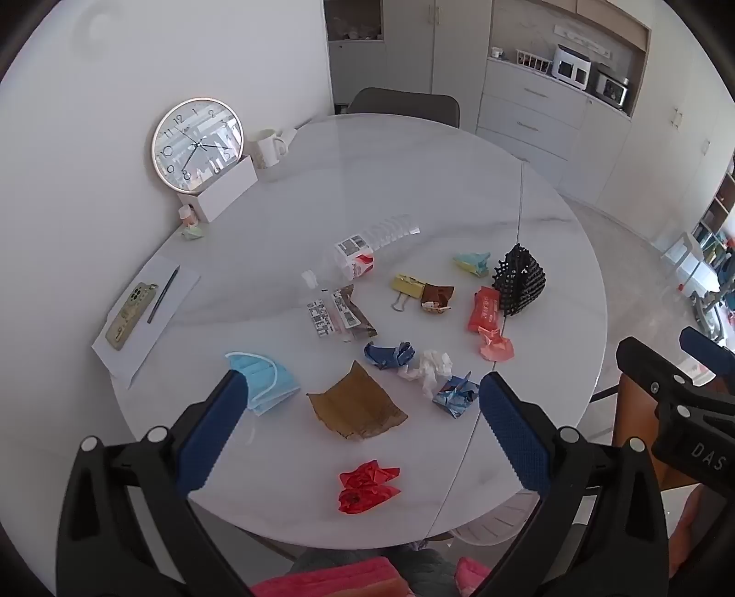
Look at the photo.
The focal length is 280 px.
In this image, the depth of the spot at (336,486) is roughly 31 centimetres.
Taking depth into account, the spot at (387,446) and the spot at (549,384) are 28 centimetres apart.
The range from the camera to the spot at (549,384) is 37 centimetres.
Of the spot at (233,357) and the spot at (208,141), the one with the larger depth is the spot at (208,141).
